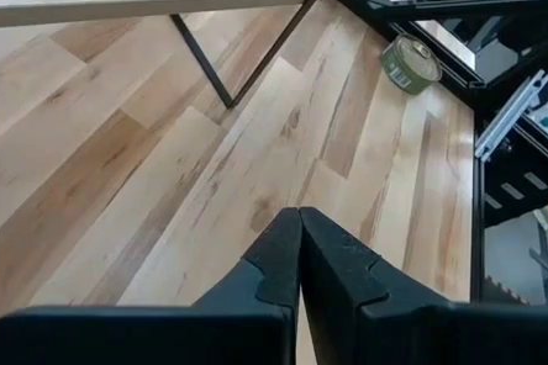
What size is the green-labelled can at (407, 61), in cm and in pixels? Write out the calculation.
Physical size ≈ 7.9 cm
Edge pixels: (392, 44), (429, 85)
Apparent size = √((429 − 392)² + (85 − 44)²) = 55 px
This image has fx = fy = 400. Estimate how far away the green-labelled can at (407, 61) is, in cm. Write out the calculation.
Depth = focal length × physical size ÷ apparent size = 400 × 7.9 ÷ 55 = 57.5 cm
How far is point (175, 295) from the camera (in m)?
0.28
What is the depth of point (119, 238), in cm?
28.3
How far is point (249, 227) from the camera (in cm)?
34.0
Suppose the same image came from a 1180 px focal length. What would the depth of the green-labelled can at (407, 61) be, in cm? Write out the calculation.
Depth = focal length × physical size ÷ apparent size = 1180 × 7.9 ÷ 55 = 169.5 cm
